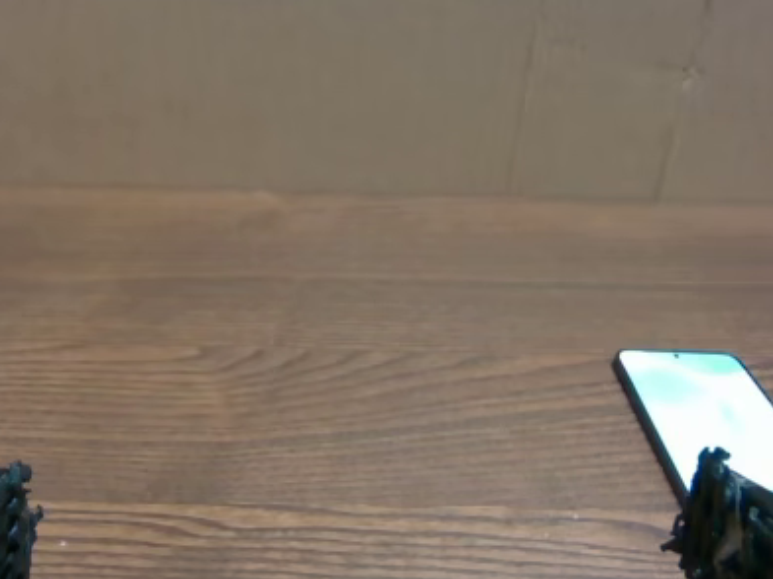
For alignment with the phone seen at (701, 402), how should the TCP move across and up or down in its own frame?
Shift 8.0 in to the right and 5.8 in down.

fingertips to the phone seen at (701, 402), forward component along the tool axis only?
8.6 in forward.

